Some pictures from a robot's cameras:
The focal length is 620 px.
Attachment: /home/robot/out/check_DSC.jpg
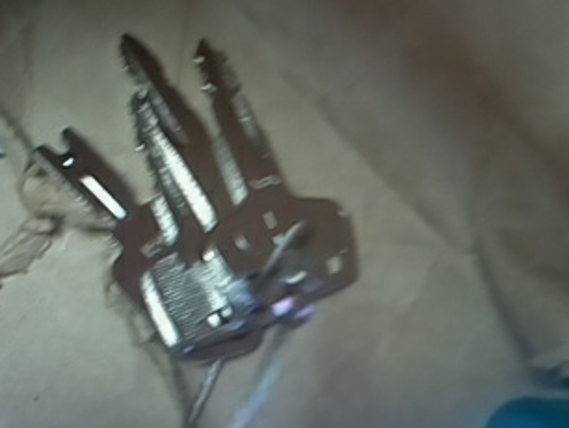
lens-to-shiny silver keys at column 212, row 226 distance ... 12 cm
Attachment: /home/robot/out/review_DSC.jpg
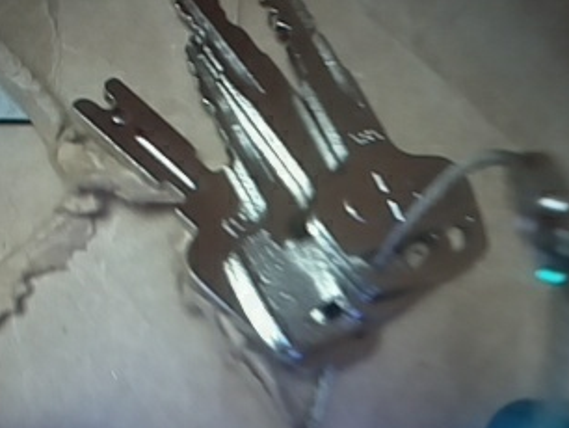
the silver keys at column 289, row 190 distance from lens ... 9 cm
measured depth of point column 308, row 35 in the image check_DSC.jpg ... 13 cm
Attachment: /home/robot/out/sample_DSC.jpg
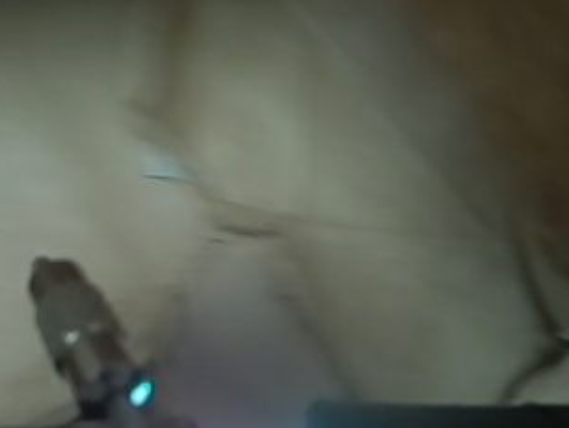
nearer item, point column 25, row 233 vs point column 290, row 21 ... point column 25, row 233
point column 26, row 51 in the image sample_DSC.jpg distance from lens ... 15 cm
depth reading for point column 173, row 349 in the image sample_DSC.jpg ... 15 cm
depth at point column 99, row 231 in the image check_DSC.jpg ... 11 cm
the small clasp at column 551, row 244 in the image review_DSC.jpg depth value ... 10 cm
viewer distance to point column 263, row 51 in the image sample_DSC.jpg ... 17 cm
